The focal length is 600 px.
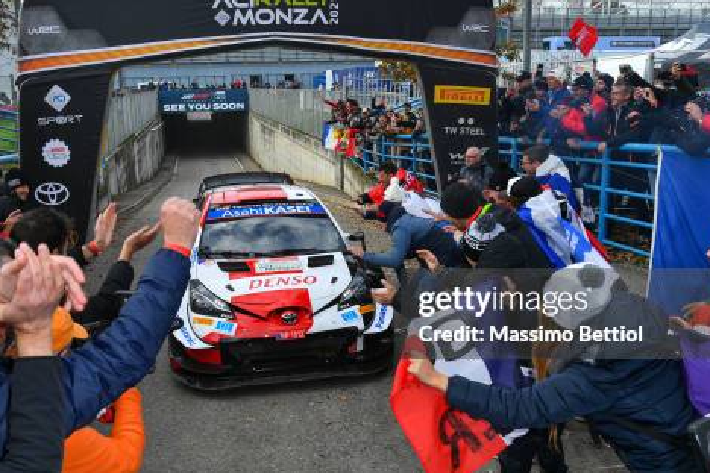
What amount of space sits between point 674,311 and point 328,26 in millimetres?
5878

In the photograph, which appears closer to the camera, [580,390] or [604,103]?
[580,390]

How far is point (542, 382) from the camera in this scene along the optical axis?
2.41 meters

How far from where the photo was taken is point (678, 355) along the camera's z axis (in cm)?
230

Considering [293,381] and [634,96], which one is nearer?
[293,381]

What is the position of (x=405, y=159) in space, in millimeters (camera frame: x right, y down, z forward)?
(1144, -1747, 13601)

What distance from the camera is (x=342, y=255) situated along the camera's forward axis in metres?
5.72

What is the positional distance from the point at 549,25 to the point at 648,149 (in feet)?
167

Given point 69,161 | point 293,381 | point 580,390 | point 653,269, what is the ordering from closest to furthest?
point 580,390
point 293,381
point 653,269
point 69,161

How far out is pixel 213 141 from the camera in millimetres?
45024

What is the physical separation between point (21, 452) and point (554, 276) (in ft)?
7.25

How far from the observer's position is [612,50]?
3623 centimetres

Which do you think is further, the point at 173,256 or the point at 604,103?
the point at 604,103

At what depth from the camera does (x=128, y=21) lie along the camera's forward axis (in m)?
7.73

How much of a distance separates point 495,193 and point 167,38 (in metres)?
5.07

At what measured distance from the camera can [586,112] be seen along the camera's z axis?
852 cm

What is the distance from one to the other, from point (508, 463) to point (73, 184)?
698 cm

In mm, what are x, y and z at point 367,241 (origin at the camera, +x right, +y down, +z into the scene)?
(227, 92, 11013)

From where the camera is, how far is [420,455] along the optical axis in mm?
2824

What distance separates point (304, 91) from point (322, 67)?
86.7ft

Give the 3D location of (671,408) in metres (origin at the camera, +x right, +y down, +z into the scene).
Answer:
(1.14, 0.62, 2.28)

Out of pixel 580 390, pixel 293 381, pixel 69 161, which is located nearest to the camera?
pixel 580 390

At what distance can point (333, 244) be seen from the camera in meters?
5.94
